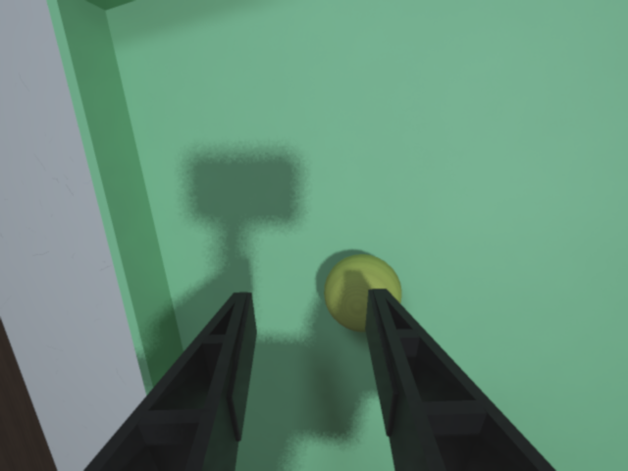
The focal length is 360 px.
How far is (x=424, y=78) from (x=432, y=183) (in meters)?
0.04

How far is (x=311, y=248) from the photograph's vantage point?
0.18 m

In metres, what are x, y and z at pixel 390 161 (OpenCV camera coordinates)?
(0.034, -0.033, 0.159)

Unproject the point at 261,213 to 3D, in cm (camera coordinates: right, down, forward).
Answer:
(-2.6, -1.1, 17.8)

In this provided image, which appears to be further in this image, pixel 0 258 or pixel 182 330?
pixel 0 258

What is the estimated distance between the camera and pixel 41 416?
25.0cm

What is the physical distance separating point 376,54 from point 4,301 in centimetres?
27.2

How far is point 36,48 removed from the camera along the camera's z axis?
0.19 meters

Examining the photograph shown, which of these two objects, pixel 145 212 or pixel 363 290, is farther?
pixel 145 212

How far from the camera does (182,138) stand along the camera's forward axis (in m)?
0.18

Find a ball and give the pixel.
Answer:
(354, 287)

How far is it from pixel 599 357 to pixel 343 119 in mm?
151

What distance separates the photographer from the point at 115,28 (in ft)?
0.58

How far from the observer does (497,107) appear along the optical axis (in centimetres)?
14.5

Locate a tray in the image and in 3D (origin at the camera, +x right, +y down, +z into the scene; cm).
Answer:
(383, 168), at (3.1, -3.0, 16.0)

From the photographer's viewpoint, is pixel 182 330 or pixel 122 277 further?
pixel 182 330

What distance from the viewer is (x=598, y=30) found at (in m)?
0.13

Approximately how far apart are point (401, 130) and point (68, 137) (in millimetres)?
180

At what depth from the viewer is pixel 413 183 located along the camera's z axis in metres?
0.16
